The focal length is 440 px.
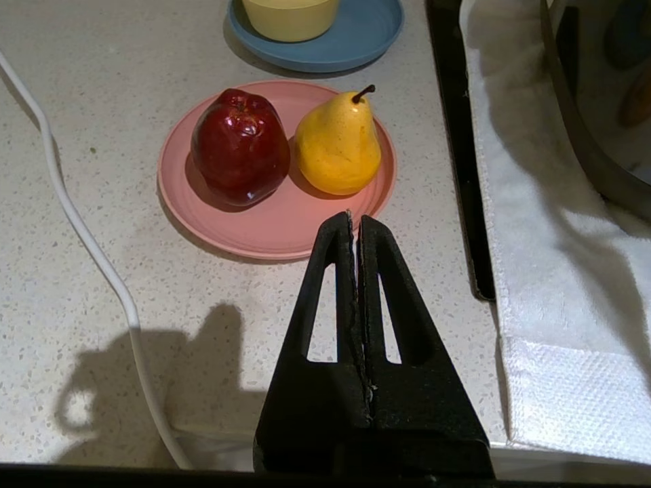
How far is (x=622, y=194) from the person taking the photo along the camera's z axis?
337 millimetres

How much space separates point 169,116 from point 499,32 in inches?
13.54

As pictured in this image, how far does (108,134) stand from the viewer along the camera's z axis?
0.376 m

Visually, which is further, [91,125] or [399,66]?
[399,66]

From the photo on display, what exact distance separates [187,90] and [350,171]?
19.3 cm

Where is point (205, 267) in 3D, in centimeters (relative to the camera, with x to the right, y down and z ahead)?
(-8.8, 1.7, 31.4)

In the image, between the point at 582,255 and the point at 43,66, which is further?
the point at 43,66

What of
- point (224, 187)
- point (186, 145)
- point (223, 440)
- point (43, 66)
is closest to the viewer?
point (223, 440)

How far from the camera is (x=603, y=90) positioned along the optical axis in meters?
0.324

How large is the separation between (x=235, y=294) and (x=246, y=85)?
8.10 inches

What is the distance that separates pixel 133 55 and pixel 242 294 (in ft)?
0.965

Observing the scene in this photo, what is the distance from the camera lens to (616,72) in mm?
311

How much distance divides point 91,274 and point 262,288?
122mm

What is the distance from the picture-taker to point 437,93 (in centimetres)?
43.3

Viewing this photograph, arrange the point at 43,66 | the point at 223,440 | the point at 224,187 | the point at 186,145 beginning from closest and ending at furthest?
1. the point at 223,440
2. the point at 224,187
3. the point at 186,145
4. the point at 43,66

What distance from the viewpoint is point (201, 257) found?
1.042 feet

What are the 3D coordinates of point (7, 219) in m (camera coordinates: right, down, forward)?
(-0.246, -0.019, 0.325)

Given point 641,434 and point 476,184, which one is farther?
point 476,184

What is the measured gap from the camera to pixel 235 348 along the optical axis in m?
0.283

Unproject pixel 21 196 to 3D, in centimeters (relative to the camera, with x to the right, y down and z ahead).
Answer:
(-24.3, -3.8, 33.7)

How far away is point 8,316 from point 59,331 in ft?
0.129

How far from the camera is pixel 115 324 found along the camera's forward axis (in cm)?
28.6

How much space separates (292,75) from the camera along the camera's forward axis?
438 millimetres
